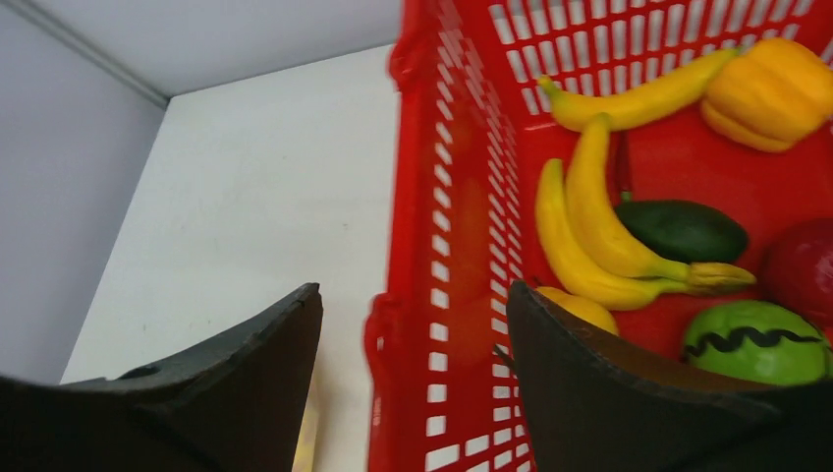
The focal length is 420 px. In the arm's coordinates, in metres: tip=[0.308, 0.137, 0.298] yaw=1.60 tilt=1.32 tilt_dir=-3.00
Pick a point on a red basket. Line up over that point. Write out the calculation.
Red basket: pixel (442, 197)
Where the gripper would land: (538, 368)
Error right in the picture ≈ -0.019 m
Error up in the picture ≈ 0.085 m
Picture right, in the arm's axes = (cos(yaw), sin(yaw)) = (cos(1.60), sin(1.60)) = (-0.029, 1.000)
Picture up, in the arm's axes = (-sin(yaw), cos(yaw)) = (-1.000, -0.029)
Move = error right × picture right + error up × picture up = -0.019 × (-0.029, 1.000) + 0.085 × (-1.000, -0.029) = (-0.084, -0.021) m
Target = tip + move = (0.308, 0.137) + (-0.084, -0.021) = (0.224, 0.116) m
Distance to move = √((-0.084)² + (-0.021)²) = 0.087 m
Lined up before the move (within 0.02 m)? 0.087 ≥ 0.02, so no
